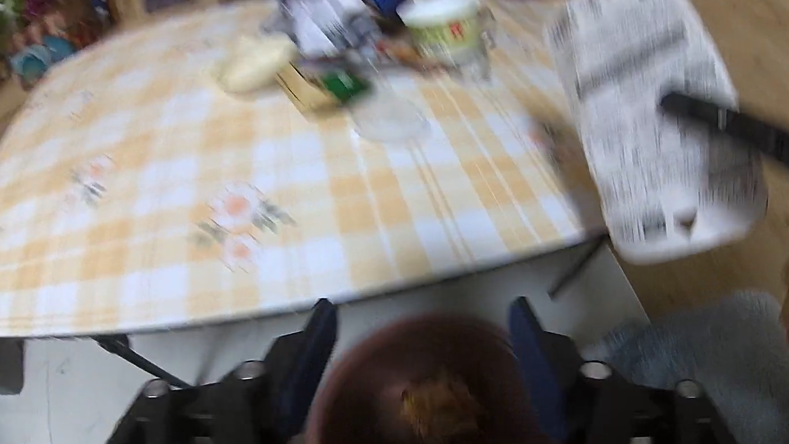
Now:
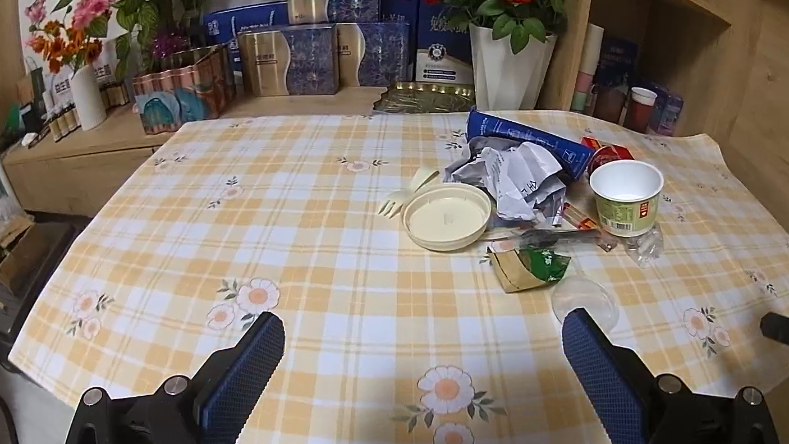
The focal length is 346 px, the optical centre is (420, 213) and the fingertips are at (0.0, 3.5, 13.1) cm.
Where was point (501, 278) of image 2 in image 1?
[295, 101]
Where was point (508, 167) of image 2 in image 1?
[311, 11]
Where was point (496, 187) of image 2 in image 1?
[300, 31]
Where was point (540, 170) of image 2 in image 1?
[342, 8]
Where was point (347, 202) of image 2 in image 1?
[175, 78]
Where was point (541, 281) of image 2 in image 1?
[336, 99]
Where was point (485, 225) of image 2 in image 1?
[285, 62]
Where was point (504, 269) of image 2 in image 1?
[295, 93]
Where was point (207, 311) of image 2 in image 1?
[60, 198]
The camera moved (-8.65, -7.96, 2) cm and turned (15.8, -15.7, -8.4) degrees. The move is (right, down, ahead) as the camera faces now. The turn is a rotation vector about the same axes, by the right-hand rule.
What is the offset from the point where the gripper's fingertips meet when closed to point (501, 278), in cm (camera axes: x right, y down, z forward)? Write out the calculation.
In image 1: (295, 101)
Lens distortion: too large to triangulate
Depth ~ 28.9 cm
Right of the camera ~ 7.0 cm
Down from the camera ~ 5.6 cm
Offset = (right, down, depth) - fingertips = (7.0, 5.6, 28.9) - (0.0, 3.5, 13.1) = (7.0, 2.1, 15.8) cm
Would the fingertips close on that exact spot? no
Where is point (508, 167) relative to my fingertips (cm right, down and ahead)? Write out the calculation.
In image 1: (311, 11)
Lens distortion: too large to triangulate
Depth ~ 34.7 cm
Right of the camera ~ 9.1 cm
Down from the camera ~ -4.7 cm
Offset = (right, down, depth) - fingertips = (9.1, -4.7, 34.7) - (0.0, 3.5, 13.1) = (9.1, -8.2, 21.6) cm
Would the fingertips close on that exact spot? no
